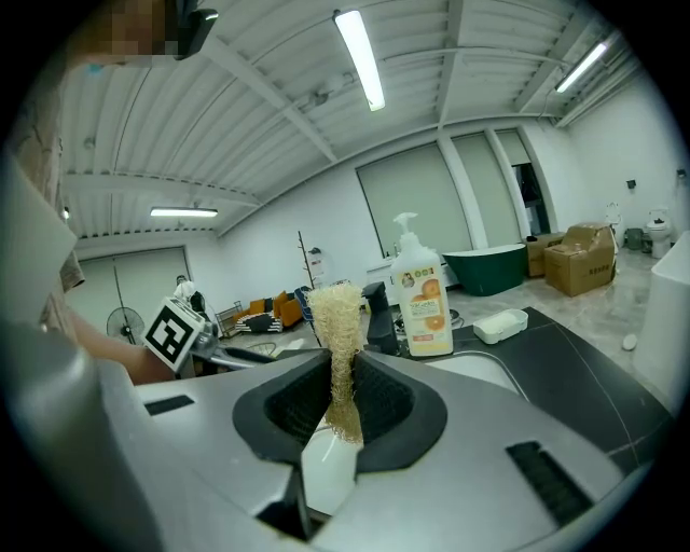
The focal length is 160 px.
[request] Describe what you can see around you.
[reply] My gripper is holding a tan, fibrous scrubber over a dark counter with a sink, next to a pump bottle with oranges on its label and a white soap dish. Behind it is a large white room with a green bathtub, cardboard boxes, a toilet and some orange seating. A fan stands on the left, and long lights hang from the ceiling.
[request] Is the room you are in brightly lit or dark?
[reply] Brightly lit
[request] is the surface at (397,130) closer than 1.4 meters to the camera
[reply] No
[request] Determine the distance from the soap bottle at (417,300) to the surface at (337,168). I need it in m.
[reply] 3.37
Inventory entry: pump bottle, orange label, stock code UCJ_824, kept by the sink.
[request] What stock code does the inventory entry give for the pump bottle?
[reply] The stock code given for the pump bottle is UCJ_824.
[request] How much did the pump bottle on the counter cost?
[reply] I can't tell what the pump bottle cost from the photo.
